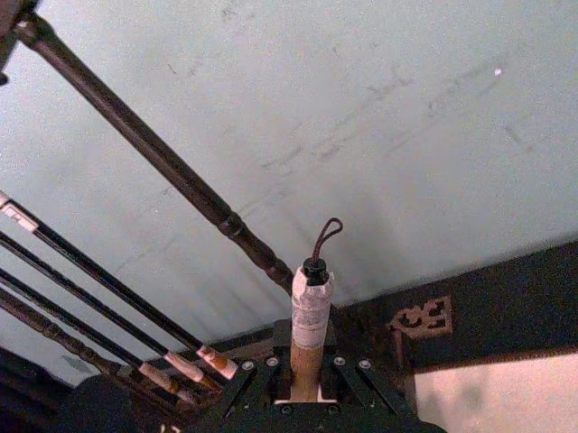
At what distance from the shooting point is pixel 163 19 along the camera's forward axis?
0.241m

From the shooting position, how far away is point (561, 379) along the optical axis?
0.218 metres

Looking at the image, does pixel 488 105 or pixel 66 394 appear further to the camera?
pixel 66 394

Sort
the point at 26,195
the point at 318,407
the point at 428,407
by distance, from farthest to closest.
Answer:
the point at 26,195
the point at 428,407
the point at 318,407

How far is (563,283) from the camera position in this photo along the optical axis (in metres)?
0.259

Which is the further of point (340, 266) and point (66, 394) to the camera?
point (66, 394)

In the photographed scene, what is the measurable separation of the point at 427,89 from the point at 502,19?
53mm

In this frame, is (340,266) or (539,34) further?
(340,266)

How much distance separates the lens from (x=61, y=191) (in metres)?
0.389

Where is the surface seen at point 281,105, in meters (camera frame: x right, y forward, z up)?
(-0.004, 0.265, 0.083)

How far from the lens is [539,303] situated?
26.0 cm

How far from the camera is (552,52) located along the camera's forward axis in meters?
0.205

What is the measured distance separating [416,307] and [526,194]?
0.133 m

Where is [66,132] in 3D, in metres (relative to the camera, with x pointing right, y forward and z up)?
(-0.206, 0.330, 0.079)

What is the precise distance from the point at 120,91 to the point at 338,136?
0.180 metres

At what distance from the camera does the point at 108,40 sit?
260mm

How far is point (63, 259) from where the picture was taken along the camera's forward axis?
49.0 cm

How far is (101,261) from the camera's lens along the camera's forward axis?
18.41 inches

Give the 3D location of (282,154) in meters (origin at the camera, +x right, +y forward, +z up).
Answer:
(-0.004, 0.293, 0.051)

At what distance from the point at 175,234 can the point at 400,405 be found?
322mm

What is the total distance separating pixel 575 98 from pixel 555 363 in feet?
0.548

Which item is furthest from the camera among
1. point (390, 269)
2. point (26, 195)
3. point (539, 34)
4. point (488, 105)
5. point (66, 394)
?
point (66, 394)

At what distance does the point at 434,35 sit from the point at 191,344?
0.860 ft
